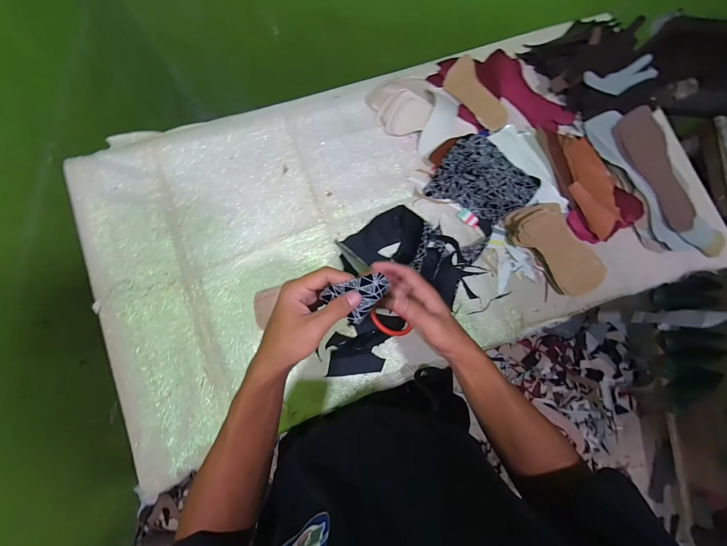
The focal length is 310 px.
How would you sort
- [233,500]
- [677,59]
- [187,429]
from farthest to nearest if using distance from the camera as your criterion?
[677,59]
[187,429]
[233,500]

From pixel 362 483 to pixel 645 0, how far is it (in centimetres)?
138.8

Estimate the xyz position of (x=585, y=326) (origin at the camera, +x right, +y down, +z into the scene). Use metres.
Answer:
(0.923, 0.222, 1.302)

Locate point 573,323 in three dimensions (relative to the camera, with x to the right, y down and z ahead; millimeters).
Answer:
(792, 190, 1180)

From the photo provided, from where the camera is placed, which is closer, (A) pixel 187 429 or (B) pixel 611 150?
(A) pixel 187 429

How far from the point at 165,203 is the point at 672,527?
6.415 feet

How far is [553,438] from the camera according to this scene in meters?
0.347

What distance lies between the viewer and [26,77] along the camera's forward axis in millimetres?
633

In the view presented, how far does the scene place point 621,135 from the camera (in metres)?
0.631

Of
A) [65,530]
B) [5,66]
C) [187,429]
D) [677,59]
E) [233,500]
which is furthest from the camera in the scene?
[677,59]

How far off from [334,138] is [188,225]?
1.079ft

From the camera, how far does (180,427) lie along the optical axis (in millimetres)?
526

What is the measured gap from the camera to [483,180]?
0.589 meters

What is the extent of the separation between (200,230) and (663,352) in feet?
4.743

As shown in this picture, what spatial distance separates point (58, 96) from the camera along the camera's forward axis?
0.697 m

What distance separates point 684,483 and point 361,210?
4.465 ft

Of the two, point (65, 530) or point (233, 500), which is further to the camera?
point (65, 530)

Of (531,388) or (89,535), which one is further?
(531,388)

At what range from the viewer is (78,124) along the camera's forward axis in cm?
75.9

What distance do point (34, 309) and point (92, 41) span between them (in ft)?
2.150

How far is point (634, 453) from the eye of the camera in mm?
1218

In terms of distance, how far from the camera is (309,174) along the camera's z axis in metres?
0.618

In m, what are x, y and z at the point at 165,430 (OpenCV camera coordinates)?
(-0.330, 0.263, 0.523)
